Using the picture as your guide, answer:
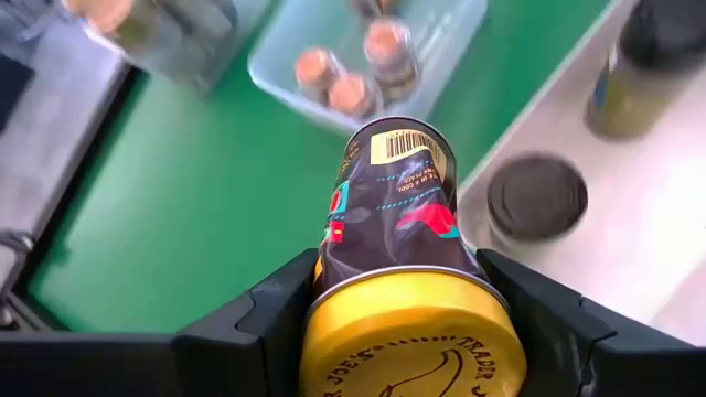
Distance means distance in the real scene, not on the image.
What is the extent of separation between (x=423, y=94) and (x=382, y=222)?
210 millimetres

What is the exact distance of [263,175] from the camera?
0.364 m

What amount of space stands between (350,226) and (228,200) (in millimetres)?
309

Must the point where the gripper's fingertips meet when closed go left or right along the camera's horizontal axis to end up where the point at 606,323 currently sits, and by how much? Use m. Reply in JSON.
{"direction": "right", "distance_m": 0.033}

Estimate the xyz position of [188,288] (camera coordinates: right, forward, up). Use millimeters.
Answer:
(-172, 364, -88)

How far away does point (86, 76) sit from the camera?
200.0 cm

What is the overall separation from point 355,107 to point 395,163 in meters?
0.175

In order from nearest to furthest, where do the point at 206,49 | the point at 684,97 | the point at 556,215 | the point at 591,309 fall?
the point at 591,309, the point at 556,215, the point at 684,97, the point at 206,49

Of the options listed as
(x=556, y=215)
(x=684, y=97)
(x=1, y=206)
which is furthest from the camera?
(x=1, y=206)

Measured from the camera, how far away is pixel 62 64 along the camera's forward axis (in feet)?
6.928

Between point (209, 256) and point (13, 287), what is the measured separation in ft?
0.936

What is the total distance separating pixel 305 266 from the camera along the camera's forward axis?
0.301 feet

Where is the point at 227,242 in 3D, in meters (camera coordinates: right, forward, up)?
(-0.130, 0.360, -0.040)

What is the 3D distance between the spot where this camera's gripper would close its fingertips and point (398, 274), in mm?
37

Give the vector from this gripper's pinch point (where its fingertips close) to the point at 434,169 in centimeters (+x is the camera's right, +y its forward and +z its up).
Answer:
(1.4, 0.3, 2.9)

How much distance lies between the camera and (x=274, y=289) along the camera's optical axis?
0.077 metres

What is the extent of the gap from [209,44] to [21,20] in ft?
9.734

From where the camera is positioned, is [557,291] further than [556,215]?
No

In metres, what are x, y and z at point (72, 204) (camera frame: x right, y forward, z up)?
(-0.366, 0.456, -0.003)

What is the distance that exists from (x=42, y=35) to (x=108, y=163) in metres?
2.674

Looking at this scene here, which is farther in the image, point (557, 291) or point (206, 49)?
point (206, 49)

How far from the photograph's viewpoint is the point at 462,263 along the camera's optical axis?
79 millimetres

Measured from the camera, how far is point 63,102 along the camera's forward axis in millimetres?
2016

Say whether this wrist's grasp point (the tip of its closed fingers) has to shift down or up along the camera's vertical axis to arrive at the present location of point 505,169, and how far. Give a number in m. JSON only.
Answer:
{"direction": "up", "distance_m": 0.036}

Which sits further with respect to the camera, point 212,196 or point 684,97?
point 212,196

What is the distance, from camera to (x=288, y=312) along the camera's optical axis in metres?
0.072

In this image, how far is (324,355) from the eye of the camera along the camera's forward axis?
2.70 inches
